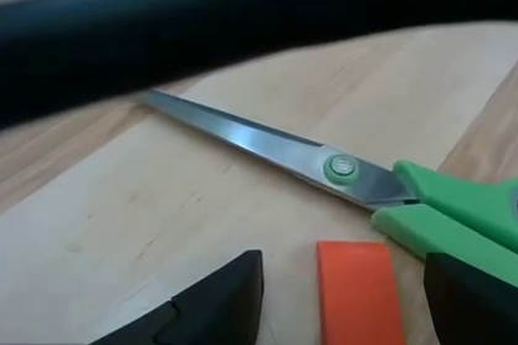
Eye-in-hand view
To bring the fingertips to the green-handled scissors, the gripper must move 4.2 centimetres to the right, 1.1 centimetres up and 0.8 centimetres forward.
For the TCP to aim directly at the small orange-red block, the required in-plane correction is 0.3 centimetres to the right and 0.5 centimetres down.
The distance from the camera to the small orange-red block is 9.5 centimetres.
